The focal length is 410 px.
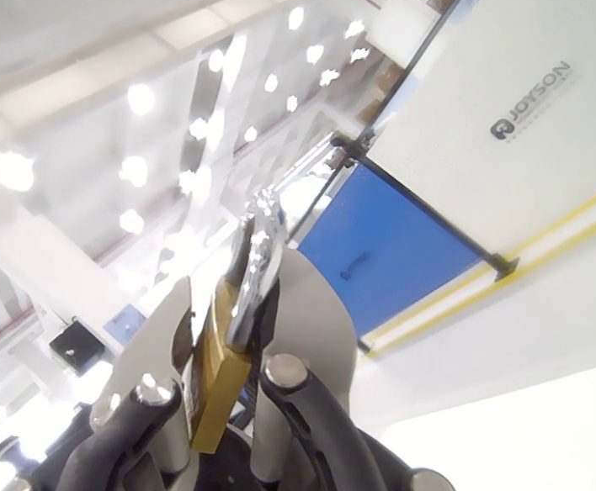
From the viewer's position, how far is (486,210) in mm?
2379

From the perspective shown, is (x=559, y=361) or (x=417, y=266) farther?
(x=417, y=266)

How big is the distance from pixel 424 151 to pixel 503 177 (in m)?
0.420

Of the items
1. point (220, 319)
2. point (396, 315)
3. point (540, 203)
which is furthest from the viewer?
point (396, 315)

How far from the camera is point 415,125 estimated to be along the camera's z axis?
236.1 cm

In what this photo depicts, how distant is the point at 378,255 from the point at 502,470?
242.0 cm

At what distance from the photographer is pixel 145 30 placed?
16.077ft

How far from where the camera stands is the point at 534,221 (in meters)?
2.285

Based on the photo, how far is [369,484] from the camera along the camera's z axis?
7.7cm

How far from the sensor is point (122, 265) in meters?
6.449

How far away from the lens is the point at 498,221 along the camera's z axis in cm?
238.1

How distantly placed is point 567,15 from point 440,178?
0.891 m

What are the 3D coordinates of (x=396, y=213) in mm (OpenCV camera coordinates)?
(584, -196, 2628)

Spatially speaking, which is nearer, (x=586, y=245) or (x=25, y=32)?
(x=586, y=245)

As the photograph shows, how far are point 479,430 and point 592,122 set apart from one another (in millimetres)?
1873

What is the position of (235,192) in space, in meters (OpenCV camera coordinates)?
(-1.272, -1.043, 7.911)

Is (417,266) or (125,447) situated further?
(417,266)

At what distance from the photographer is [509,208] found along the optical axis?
7.600 feet

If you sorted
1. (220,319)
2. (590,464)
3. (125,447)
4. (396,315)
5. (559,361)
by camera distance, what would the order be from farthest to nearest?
(396,315) > (559,361) > (590,464) > (220,319) > (125,447)

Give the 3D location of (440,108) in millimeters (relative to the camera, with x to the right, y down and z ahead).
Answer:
(710, -699, 2248)

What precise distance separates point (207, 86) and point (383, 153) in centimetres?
458.8

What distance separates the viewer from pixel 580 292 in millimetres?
1744

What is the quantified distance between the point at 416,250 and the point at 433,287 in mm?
315
